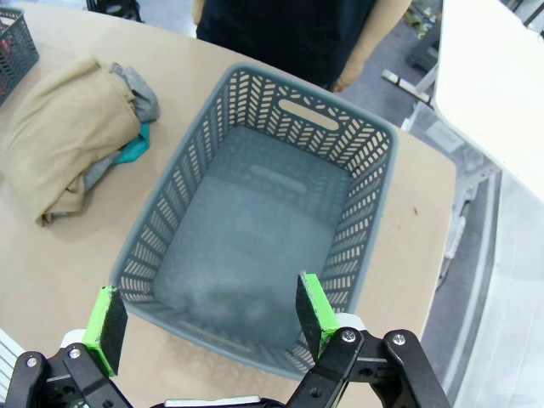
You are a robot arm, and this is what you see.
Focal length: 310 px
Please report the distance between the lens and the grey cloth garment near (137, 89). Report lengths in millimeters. 385 mm
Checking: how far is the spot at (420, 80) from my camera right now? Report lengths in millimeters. 1773 mm
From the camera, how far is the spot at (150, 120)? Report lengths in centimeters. 43.0 cm
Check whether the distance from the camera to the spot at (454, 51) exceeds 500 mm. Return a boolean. true
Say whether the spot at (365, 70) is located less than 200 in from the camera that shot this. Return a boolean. true
